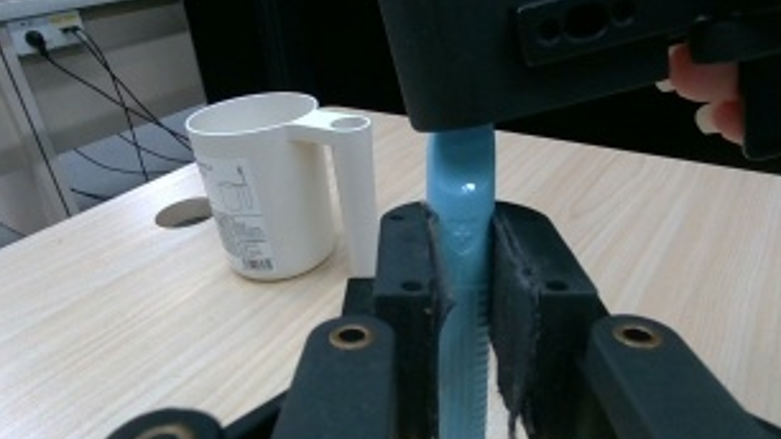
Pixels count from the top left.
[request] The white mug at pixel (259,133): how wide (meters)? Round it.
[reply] 0.10 meters
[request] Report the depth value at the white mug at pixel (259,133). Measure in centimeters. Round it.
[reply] 29 centimeters
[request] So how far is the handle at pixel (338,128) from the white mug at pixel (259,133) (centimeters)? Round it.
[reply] 4 centimeters
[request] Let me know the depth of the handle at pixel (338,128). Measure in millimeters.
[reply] 287 millimeters
